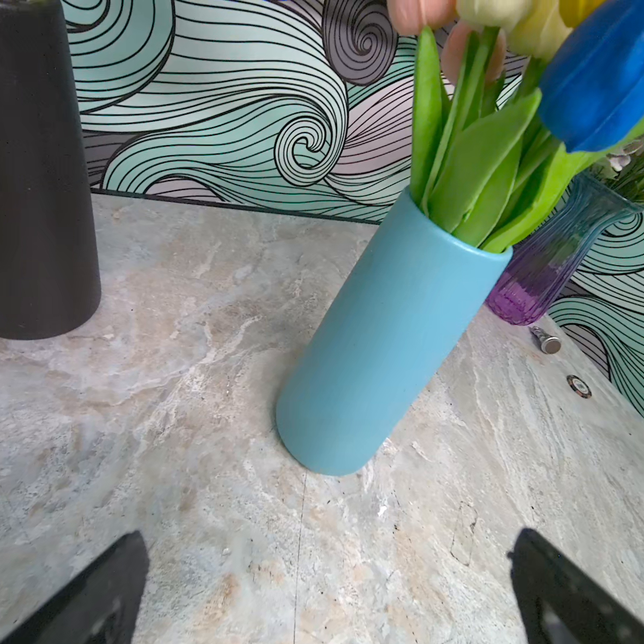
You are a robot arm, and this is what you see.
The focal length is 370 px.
**Question:** In the gripper's frame of reference, is the light blue vase near <417, 287> up or down from the jaws' axis, and how much? I need it in metres. Format: JSON Positive means down.
**Answer:** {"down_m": -0.017}

**Question:** After going 0.3 meters forward, am I still short of the light blue vase near <417, 287>? Format: JSON
**Answer:** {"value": false}

**Question:** To get my fingers lined up with the light blue vase near <417, 287>, which way and how far do I move sideways? I need it in metres. Format: JSON Use signs: + is left.
**Answer:** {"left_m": -0.050}

